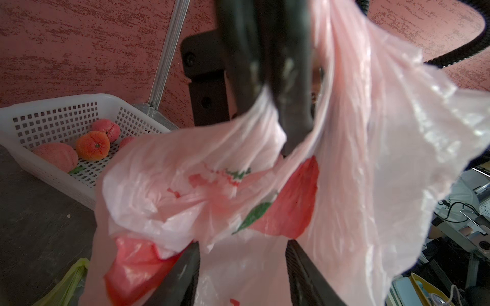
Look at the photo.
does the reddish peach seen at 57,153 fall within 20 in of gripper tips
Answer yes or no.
Yes
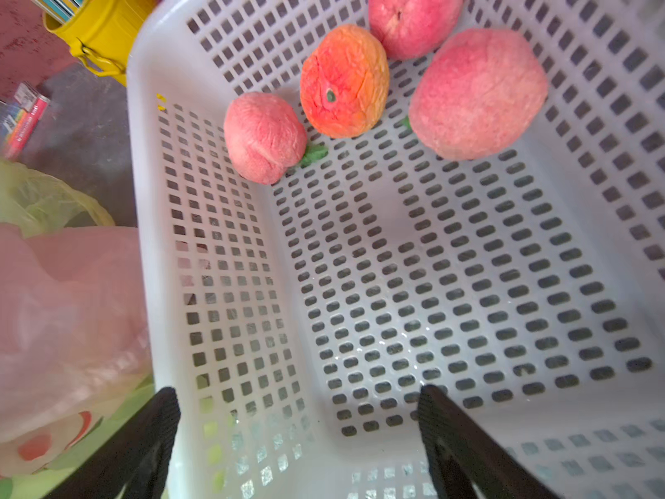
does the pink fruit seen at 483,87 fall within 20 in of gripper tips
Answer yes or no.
Yes
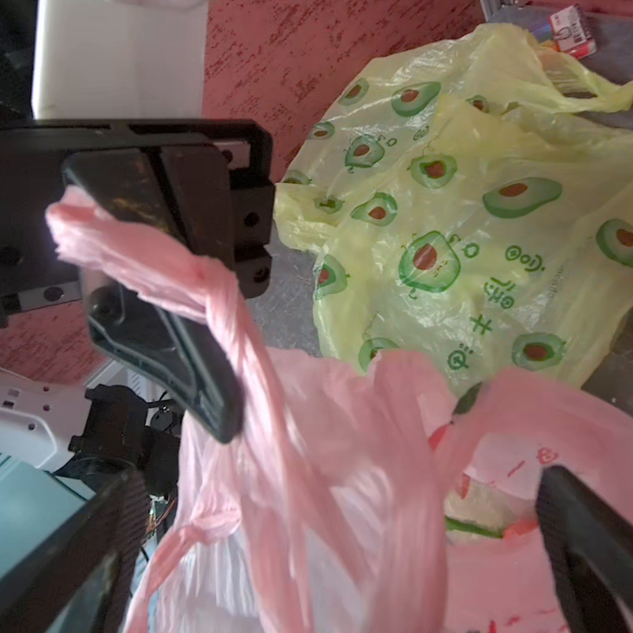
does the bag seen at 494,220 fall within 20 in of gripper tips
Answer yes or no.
Yes
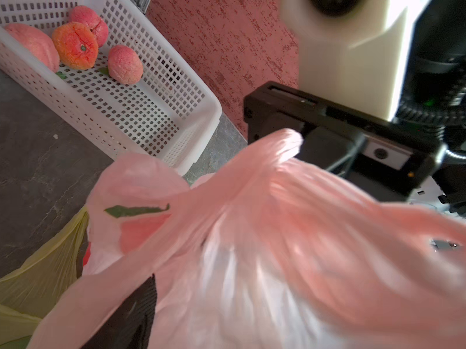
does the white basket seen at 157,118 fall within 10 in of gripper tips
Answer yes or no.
No
